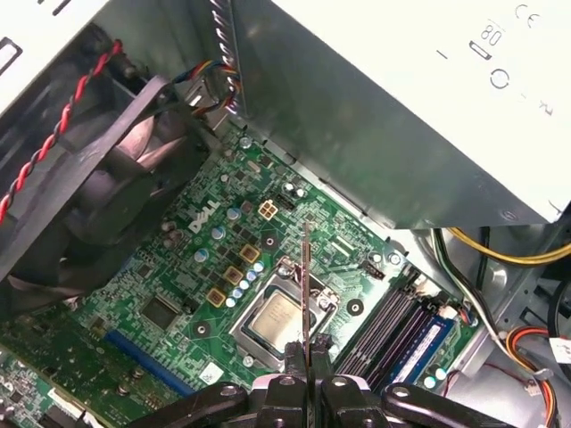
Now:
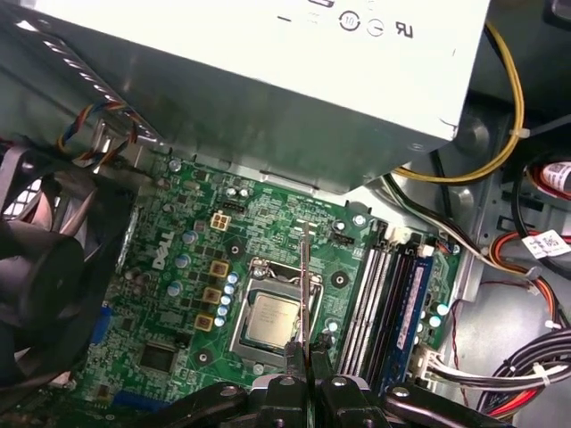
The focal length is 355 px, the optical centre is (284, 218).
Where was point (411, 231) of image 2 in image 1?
[439, 288]
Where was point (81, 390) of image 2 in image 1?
[79, 315]
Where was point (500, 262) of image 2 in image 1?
[514, 351]
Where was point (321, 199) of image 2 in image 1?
[366, 226]
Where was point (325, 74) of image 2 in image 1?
[459, 118]
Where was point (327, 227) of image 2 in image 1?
[362, 254]
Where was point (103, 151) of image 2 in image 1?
[191, 105]
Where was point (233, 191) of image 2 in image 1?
[291, 187]
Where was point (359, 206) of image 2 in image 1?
[398, 246]
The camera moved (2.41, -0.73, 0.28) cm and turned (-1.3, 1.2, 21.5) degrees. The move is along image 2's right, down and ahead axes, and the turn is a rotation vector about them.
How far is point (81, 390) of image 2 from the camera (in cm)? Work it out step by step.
Match in image 1: (79, 315)
Lens distortion: small
With the camera's turn undone = (79, 315) rotated by (1.3, -1.2, -21.5) degrees = (120, 377)
Parallax in x = 120 - 81 = 39 px
Pixels from centre = 120 - 284 = -164 px
Depth = (focal length * move right - pixels from centre * move ahead) / parallax = (355 * 2.41 - (-164) * 0.28) / 39 = (855.55 - (-45.92)) / 39 = 901.47 / 39 = 23.1 cm
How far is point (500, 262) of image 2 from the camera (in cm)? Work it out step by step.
Match in image 1: (514, 351)
Lens distortion: small
With the camera's turn undone = (514, 351) rotated by (1.3, -1.2, -21.5) degrees = (533, 250)
Parallax in x = 533 - 500 = 33 px
Pixels from centre = 533 - 284 = 249 px
Depth = (focal length * move right - pixels from centre * move ahead) / parallax = (355 * 2.41 - 249 * 0.28) / 33 = (855.55 - 69.72) / 33 = 785.83 / 33 = 23.8 cm
